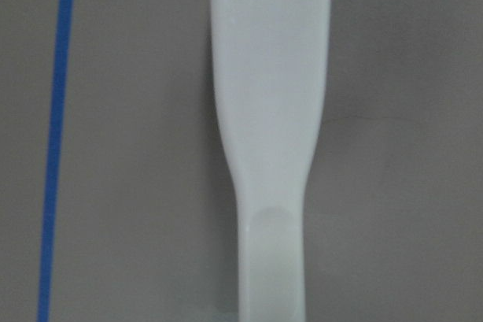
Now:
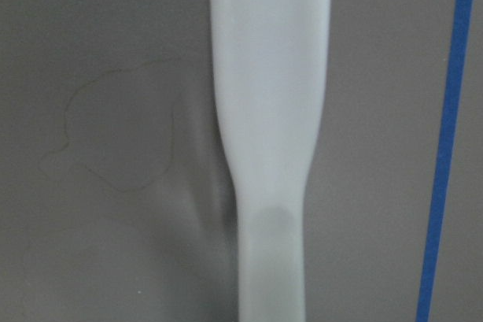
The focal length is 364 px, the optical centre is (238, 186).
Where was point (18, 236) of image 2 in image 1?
[221, 226]
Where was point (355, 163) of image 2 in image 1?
out of view
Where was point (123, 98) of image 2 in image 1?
[355, 139]
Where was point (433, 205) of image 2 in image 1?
out of view
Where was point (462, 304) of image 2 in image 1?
out of view
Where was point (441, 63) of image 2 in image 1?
out of view
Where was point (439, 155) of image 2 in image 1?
out of view
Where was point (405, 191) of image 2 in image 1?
out of view
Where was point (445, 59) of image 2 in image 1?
out of view
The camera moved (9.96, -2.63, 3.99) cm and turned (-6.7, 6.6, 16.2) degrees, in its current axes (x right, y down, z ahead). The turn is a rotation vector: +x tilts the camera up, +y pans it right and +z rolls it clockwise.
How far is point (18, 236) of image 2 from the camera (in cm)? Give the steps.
In image 1: (221, 226)
Lens distortion: small
With the camera's turn undone = (221, 226) rotated by (6.7, -6.6, -16.2) degrees = (185, 193)
Disparity in x = 185 - 18 = 167 px
Pixels from centre = 185 - 238 = -53 px
Depth = (focal length * move right - pixels from centre * move ahead) / disparity = (364 * 9.96 - (-53) * 3.99) / 167 = (3625.44 - (-211.47)) / 167 = 3836.91 / 167 = 23.0 cm
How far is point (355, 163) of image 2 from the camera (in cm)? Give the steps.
In image 1: out of view, so can't triangulate
Estimated depth: about 23.0 cm
